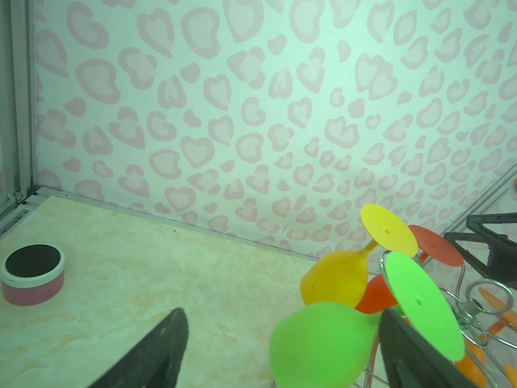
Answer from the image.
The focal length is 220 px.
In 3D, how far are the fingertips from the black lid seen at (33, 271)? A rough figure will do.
16 inches
